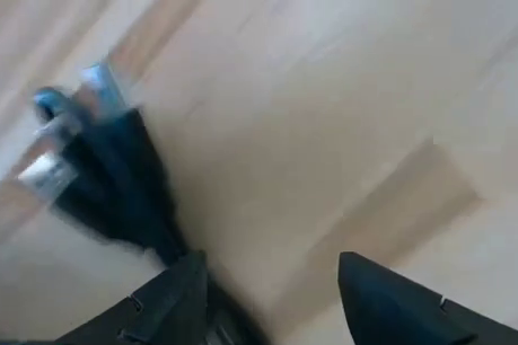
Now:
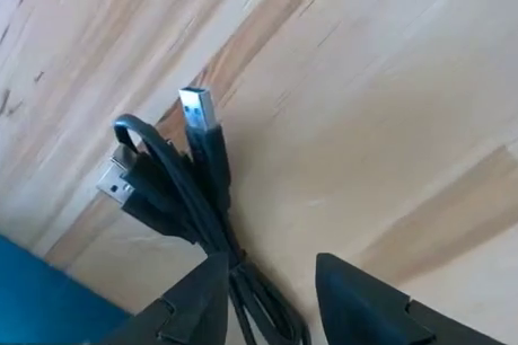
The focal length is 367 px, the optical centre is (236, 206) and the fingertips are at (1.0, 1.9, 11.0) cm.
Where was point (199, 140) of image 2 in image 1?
[114, 128]
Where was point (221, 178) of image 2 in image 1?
[150, 173]
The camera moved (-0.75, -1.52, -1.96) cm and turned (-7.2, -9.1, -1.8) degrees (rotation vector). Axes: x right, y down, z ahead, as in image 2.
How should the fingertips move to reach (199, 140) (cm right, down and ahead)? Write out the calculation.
Match in image 1: (114, 128)
Lens distortion: small
Corrected for the turn = (114, 128) rotated by (7.2, 9.1, 1.8) degrees = (176, 79)
Disparity in y = 79 - 140 = -61 px
Pixels from centre = 79 - 206 = -127 px
Depth = (focal length × move down - pixels from centre × move ahead) / disparity = (367 × (-1.52) - (-127) × (-1.96)) / (-61) = (-557.84 - 248.92) / (-61) = -806.76 / (-61) = 13.2 cm
Right of the camera = (x - centre x) × depth / focal length = (199 - 236) × 13.2 / 367 = -1.3 cm
Down from the camera = (y - centre y) × depth / focal length = (140 - 206) × 13.2 / 367 = -2.4 cm
Offset = (right, down, depth) - fingertips = (-1.3, -2.4, 13.2) - (1.0, 1.9, 11.0) = (-2.3, -4.3, 2.2) cm
Between the fingers? no
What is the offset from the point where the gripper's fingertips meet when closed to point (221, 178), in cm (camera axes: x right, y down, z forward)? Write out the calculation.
Match in image 1: (150, 173)
Lens distortion: small
Corrected for the turn = (150, 173) rotated by (7.2, 9.1, 1.8) degrees = (211, 125)
Disparity in y = 125 - 178 = -53 px
Pixels from centre = 125 - 206 = -81 px
Depth = (focal length × move down - pixels from centre × move ahead) / disparity = (367 × (-1.52) - (-81) × (-1.96)) / (-53) = (-557.84 - 158.76) / (-53) = -716.6 / (-53) = 13.5 cm
Right of the camera = (x - centre x) × depth / focal length = (221 - 236) × 13.5 / 367 = -0.6 cm
Down from the camera = (y - centre y) × depth / focal length = (178 - 206) × 13.5 / 367 = -1.0 cm
Offset = (right, down, depth) - fingertips = (-0.6, -1.0, 13.5) - (1.0, 1.9, 11.0) = (-1.6, -2.9, 2.5) cm
Between the fingers? no
